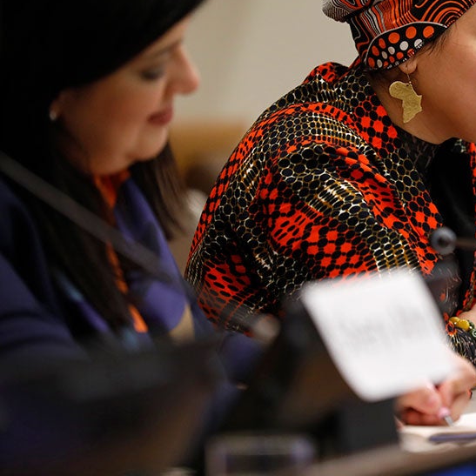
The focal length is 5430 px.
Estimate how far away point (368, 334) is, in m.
4.435
